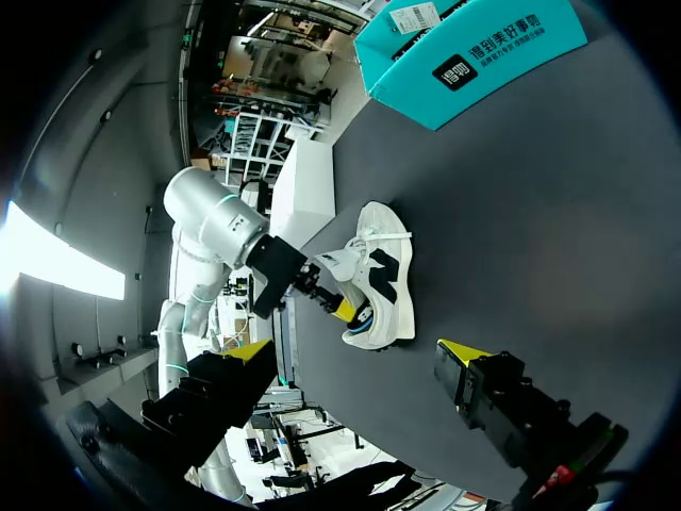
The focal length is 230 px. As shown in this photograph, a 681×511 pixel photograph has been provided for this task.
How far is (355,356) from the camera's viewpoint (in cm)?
55.3

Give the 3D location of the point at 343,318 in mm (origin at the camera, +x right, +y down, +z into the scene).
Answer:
(-22, 94, 363)

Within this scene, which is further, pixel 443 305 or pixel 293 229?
pixel 293 229

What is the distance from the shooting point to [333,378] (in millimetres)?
659

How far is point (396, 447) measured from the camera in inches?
14.97

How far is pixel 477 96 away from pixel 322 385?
0.933 m

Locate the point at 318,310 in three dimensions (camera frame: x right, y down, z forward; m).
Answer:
(-0.134, 0.171, 0.775)

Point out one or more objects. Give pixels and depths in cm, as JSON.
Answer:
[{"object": "shoe", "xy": [382, 272], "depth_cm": 38.5}]

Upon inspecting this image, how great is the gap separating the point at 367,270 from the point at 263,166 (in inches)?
186.63

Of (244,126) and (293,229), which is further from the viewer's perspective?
(244,126)

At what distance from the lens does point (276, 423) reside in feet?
5.720

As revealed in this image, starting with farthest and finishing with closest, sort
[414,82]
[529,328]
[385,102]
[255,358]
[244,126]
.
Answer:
[244,126]
[385,102]
[414,82]
[529,328]
[255,358]

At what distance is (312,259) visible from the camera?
84.4 centimetres

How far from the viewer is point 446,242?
343mm

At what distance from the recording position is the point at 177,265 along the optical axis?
365.5 cm

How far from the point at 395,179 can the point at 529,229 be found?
0.305 m

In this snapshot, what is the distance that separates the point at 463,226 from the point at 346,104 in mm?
3042

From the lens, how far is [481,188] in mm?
285
